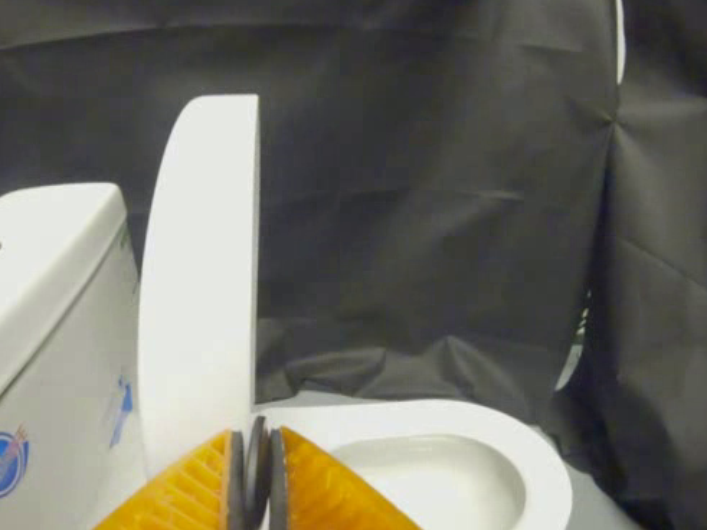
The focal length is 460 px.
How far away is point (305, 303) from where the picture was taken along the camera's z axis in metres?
1.085

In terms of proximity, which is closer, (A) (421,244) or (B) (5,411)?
(B) (5,411)

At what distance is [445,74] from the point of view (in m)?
0.866

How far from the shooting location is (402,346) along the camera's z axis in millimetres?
1198

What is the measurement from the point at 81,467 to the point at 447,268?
3.189 feet

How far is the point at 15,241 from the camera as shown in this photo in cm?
23.7

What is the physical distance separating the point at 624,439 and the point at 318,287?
35.05 inches

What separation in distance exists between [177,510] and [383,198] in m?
0.936

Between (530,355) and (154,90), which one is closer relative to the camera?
(154,90)

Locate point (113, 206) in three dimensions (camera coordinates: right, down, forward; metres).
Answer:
(-0.206, -0.058, 0.361)

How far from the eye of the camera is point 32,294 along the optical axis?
194 millimetres

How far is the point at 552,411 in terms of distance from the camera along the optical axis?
4.236 feet

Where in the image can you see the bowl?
(464, 478)

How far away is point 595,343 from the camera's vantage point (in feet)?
3.732

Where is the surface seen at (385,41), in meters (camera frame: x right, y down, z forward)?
(0.081, -0.488, 0.795)

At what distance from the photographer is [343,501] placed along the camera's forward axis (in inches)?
3.90

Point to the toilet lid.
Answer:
(200, 277)

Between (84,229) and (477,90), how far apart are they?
864 millimetres
